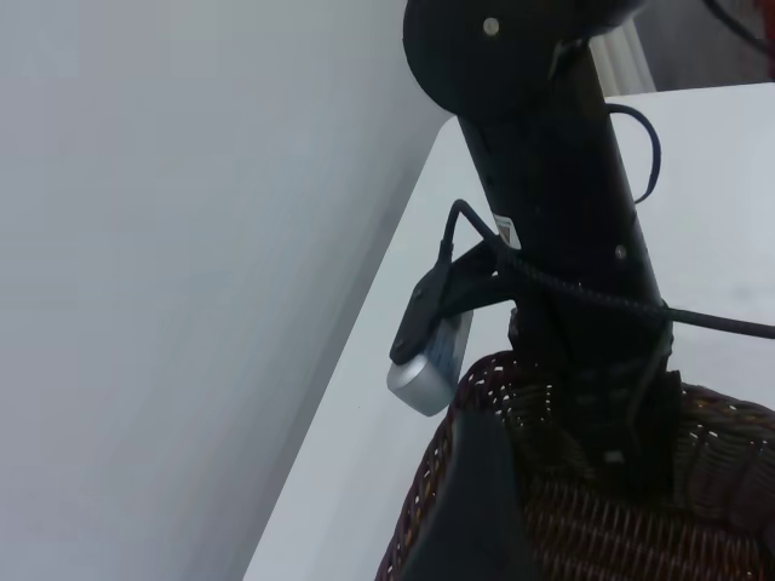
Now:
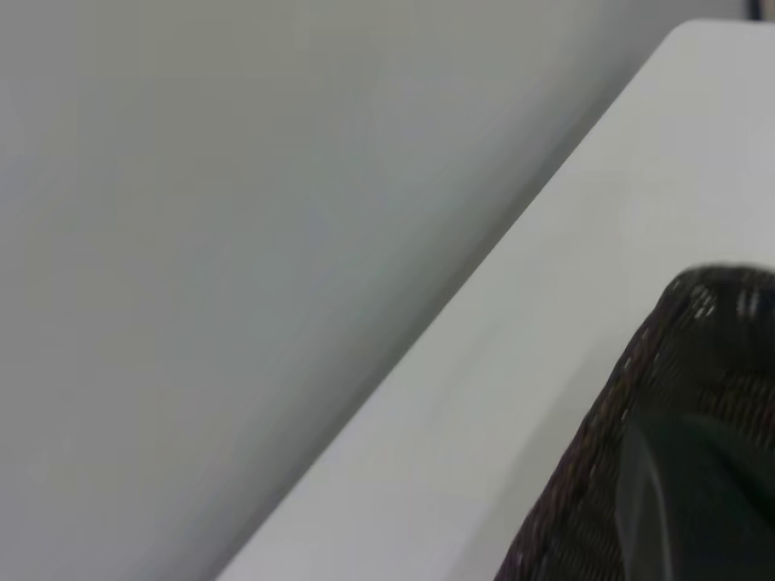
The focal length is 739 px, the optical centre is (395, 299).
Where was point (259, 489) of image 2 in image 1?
out of view
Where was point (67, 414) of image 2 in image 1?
out of view
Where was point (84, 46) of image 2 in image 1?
out of view
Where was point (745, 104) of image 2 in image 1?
hidden
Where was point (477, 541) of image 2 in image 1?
out of view
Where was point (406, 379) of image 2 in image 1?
out of view
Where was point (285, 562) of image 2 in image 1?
out of view
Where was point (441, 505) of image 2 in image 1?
out of view
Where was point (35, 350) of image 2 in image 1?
out of view
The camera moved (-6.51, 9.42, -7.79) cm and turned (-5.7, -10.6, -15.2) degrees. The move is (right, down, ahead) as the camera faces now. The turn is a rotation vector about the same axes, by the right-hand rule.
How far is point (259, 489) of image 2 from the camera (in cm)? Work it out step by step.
Same point in image 1: out of view, so can't triangulate
Estimated depth ≈ 73.0 cm
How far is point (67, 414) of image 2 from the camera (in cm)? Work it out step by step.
Same point in image 1: out of view, so can't triangulate
Estimated depth ≈ 56.0 cm
